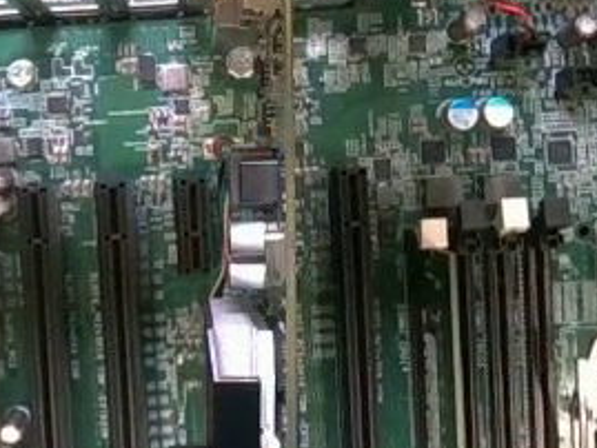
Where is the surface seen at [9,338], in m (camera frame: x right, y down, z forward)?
(-0.076, 0.030, 0.225)

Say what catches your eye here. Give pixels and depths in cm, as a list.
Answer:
- gpu (245, 400): 15.0 cm
- motherboard (123, 87): 22.7 cm

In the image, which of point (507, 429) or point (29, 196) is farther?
point (507, 429)

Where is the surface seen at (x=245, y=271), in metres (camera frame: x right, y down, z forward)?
(-0.010, 0.009, 0.161)

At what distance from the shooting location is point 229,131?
0.755 ft

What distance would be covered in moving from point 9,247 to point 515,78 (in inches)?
5.51

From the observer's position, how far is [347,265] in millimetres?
227

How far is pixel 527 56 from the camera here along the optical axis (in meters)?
0.24

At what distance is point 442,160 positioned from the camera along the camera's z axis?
235 mm

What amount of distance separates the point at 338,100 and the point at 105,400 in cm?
10.0

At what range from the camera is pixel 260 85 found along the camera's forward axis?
229mm

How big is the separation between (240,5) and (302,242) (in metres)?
0.08

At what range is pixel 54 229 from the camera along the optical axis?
0.733ft

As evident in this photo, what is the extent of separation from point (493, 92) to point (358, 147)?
0.04 meters

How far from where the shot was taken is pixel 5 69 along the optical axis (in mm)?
223

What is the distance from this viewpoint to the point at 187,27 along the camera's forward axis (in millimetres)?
228
